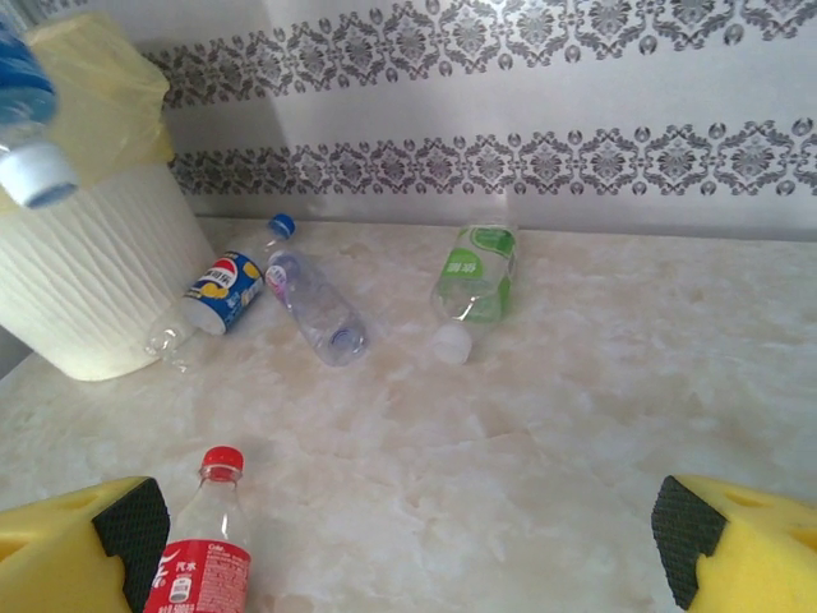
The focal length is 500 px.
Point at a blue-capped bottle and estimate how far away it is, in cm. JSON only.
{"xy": [213, 303], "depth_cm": 52.4}
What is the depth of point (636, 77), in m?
0.425
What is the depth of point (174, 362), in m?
0.514
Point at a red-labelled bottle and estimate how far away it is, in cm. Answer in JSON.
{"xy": [202, 574], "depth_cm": 29.5}
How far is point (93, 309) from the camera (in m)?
0.488
